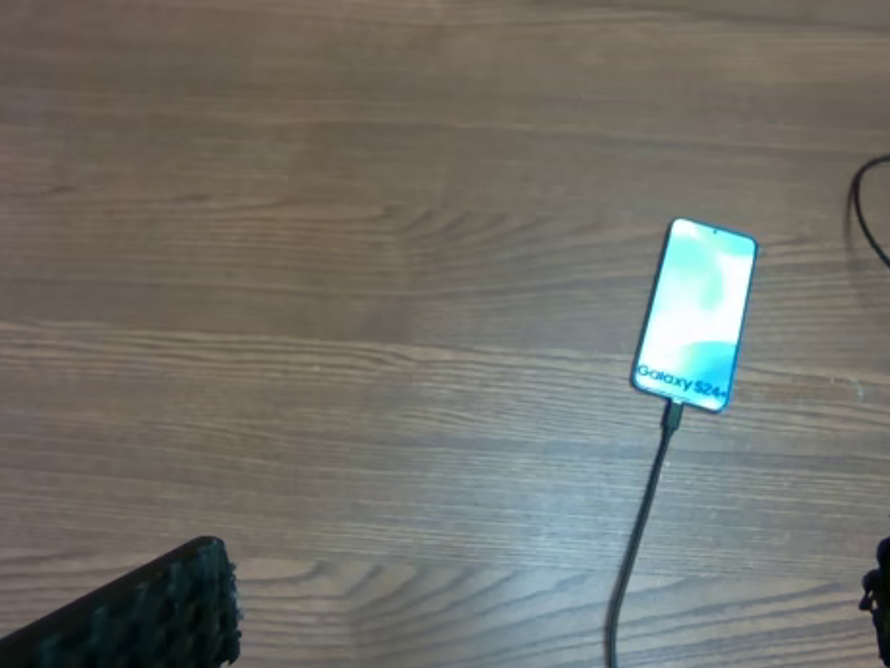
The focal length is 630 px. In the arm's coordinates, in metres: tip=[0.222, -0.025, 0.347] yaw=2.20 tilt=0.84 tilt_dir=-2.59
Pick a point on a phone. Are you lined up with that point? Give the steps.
Phone: pixel (701, 291)
Spot straight below the gripper: (484, 591)
Gap right in the image: about 0.165 m
Gap up in the image: about 0.230 m
Image right, in the arm's axes = (cos(yaw), sin(yaw)) = (cos(2.20), sin(2.20)) = (-0.589, 0.808)
Image up, in the arm's axes = (-sin(yaw), cos(yaw)) = (-0.808, -0.589)
Move = gap right * image right + gap up * image up = 0.165 * (-0.589, 0.808) + 0.230 * (-0.808, -0.589) = (-0.283, -0.002) m
Target = tip + move = (0.222, -0.025) + (-0.283, -0.002) = (-0.061, -0.027) m
Distance to move = sqrt((-0.283)^2 + (-0.002)^2) = 0.283 m
Lined up (within 0.02 m)? 0.283 >= 0.02, so no
